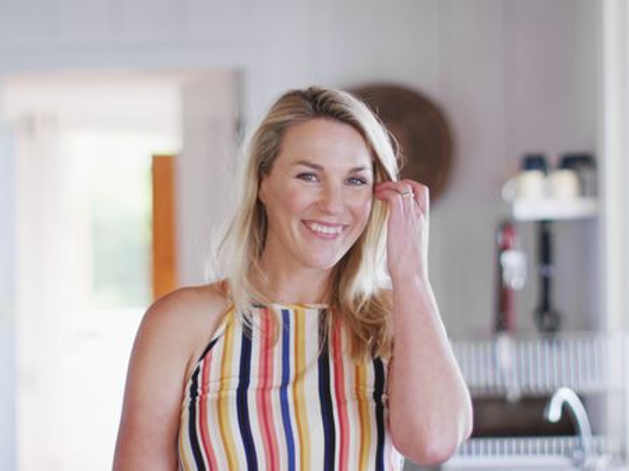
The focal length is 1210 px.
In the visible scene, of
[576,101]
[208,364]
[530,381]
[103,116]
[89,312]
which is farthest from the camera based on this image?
[89,312]

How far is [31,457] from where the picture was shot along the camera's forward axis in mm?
5799

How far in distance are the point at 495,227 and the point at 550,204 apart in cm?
62

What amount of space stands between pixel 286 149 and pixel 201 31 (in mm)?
2801

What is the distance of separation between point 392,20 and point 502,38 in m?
0.38

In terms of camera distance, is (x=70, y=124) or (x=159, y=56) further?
(x=70, y=124)

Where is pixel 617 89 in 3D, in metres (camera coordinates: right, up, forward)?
(0.84, 0.41, 3.39)

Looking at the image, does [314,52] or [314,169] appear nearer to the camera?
[314,169]

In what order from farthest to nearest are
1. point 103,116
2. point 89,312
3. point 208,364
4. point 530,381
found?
point 89,312 → point 103,116 → point 530,381 → point 208,364

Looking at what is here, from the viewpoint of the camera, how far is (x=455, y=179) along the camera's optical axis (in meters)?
4.17

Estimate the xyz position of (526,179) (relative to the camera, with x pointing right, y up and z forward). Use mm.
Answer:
(617, 165, 3534)

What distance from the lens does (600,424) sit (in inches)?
145

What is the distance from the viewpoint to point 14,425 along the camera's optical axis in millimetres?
4273

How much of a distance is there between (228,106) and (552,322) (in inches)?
53.7

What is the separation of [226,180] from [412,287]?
3.03m

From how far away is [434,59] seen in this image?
419 centimetres

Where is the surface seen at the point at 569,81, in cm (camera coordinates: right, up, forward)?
(86, 52, 410)

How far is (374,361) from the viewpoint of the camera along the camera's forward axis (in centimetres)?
149

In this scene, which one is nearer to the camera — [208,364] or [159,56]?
[208,364]

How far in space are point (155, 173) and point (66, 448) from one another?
3.37 m

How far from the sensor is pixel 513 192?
11.9ft

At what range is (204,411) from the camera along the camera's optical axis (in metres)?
1.42

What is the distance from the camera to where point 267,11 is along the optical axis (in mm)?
4201
